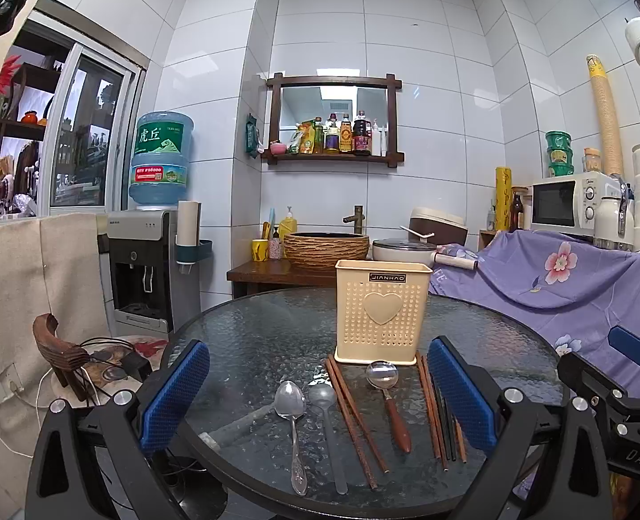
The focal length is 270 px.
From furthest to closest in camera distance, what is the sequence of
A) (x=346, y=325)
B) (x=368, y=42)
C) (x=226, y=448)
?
(x=368, y=42)
(x=346, y=325)
(x=226, y=448)

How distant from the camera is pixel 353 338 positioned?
0.407 metres

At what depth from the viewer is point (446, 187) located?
140.0cm

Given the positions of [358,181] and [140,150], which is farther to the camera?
[358,181]

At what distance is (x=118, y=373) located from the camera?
0.441 meters

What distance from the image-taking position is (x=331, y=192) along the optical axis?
145.8 cm

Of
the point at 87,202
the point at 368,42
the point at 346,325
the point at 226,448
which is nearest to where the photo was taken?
the point at 226,448

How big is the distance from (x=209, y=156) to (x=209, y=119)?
18.3 cm

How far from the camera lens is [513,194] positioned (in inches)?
45.99

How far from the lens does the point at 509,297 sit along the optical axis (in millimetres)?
805

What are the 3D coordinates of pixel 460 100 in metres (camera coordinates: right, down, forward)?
(0.855, -0.971, 1.301)

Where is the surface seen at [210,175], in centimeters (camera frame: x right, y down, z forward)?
(-47.7, -37.1, 109.1)

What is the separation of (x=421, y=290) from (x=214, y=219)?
983mm

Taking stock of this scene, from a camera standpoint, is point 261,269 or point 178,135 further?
point 261,269

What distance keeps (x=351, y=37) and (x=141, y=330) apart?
195.8cm

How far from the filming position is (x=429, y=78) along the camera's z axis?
1.298 metres

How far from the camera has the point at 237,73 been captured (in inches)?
39.76

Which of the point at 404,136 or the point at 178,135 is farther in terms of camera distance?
the point at 404,136

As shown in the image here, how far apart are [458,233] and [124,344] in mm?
1392

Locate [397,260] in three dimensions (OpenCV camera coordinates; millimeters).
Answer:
(305, 1, 1042)

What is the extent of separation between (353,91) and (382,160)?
0.472 meters

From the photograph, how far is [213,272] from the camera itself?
115.5 centimetres

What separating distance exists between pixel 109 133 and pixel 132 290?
71.3cm
